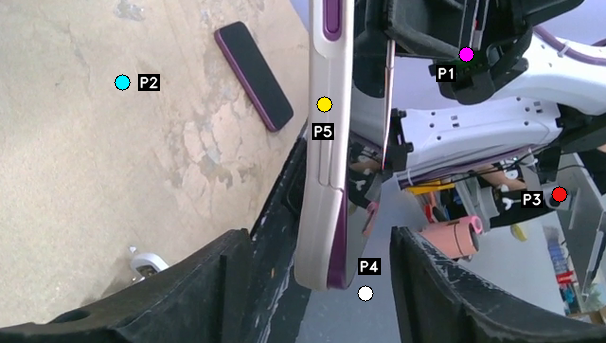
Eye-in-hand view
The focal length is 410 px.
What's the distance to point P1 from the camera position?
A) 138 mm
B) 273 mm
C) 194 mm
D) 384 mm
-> C
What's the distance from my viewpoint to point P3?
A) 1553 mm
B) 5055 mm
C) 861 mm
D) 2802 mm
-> C
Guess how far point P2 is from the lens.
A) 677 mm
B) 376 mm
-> B
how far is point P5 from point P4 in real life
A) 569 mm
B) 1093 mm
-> A
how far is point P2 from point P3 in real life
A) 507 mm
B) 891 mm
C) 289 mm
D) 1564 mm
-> B
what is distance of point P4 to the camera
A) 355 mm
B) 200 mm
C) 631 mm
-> C
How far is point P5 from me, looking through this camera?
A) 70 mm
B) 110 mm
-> B
